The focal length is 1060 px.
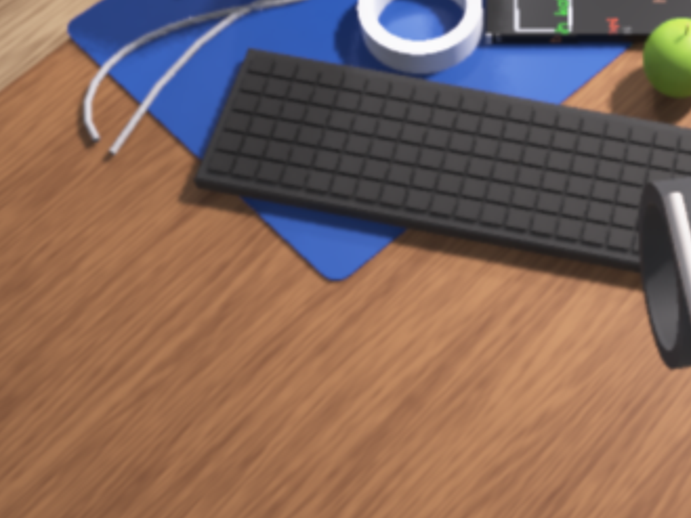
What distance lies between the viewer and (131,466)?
0.742 m

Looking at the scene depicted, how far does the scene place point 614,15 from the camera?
2.844 ft

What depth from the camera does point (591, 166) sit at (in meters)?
0.790

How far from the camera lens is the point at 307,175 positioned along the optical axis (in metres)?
0.822

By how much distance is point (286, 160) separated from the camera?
0.831 metres

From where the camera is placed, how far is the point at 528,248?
77.4 cm

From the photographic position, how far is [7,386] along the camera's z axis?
786mm

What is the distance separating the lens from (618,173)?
78.4cm
